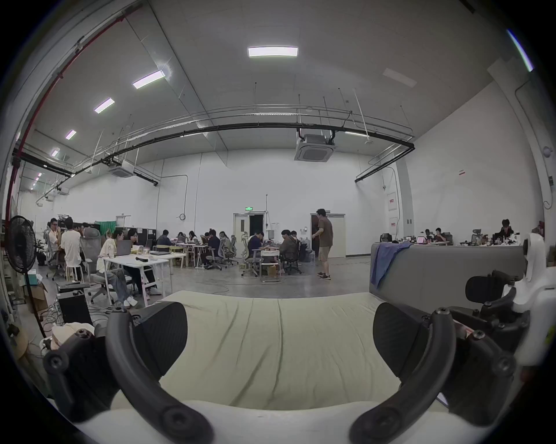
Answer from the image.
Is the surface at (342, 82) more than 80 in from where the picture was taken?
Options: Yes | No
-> Yes
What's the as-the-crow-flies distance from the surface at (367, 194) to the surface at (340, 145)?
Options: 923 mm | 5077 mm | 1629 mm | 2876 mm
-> 2876 mm
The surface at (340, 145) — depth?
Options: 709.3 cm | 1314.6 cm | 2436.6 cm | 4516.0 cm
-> 709.3 cm
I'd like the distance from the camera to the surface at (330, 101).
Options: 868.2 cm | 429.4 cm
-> 429.4 cm
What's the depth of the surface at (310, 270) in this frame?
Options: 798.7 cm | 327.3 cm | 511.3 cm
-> 511.3 cm
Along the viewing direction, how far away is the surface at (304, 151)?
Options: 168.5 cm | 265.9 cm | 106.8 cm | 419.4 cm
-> 419.4 cm
